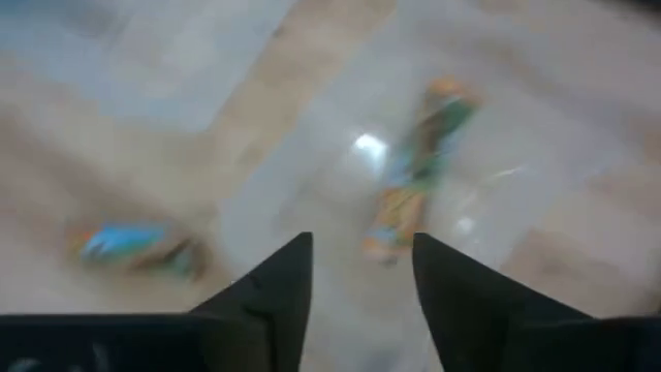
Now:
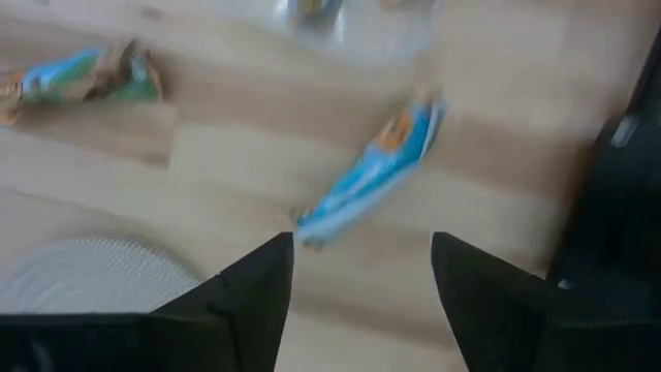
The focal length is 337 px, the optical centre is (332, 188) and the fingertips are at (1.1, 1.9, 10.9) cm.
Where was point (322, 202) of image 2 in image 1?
out of view
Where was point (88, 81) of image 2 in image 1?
[142, 256]
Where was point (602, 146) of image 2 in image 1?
out of view
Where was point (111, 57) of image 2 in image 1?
[165, 245]
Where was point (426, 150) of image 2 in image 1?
out of view
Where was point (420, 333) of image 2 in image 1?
out of view
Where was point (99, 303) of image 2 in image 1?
out of view
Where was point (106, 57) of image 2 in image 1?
[161, 243]
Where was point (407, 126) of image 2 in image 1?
out of view
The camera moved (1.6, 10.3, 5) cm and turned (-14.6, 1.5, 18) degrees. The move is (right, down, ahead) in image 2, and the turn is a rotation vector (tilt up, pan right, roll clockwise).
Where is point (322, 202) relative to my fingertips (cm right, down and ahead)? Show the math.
Match in image 1: out of view, so can't triangulate
Depth by eye: about 22.2 cm
Right of the camera = (x - centre x) * depth / focal length = (322 - 332) * 22.2 / 337 = -0.7 cm
Down from the camera = (y - centre y) * depth / focal length = (202 - 188) * 22.2 / 337 = 0.9 cm
Offset = (right, down, depth) - fingertips = (-0.7, 0.9, 22.2) - (1.1, 1.9, 10.9) = (-1.8, -1.0, 11.3) cm
Would closing now pinch that exact spot? no
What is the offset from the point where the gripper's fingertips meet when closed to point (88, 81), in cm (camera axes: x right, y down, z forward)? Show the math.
Match in image 1: (142, 256)
Lens distortion: small
Without the rotation = (142, 256) rotated by (14.6, -1.5, -18) degrees = (155, 226)
Parallax in y = 226 - 81 = 145 px
Pixels from centre = 226 - 188 = 38 px
Depth = (focal length * move down - pixels from centre * move ahead) / parallax = (337 * 10.3 - 38 * 5) / 145 = (3471.1 - 190) / 145 = 3281.1 / 145 = 22.6 cm
Right of the camera: about -16.6 cm
Down from the camera: about -7.3 cm
Offset = (right, down, depth) - fingertips = (-16.6, -7.3, 22.6) - (1.1, 1.9, 10.9) = (-17.7, -9.2, 11.7) cm
Would closing now pinch that exact spot? no
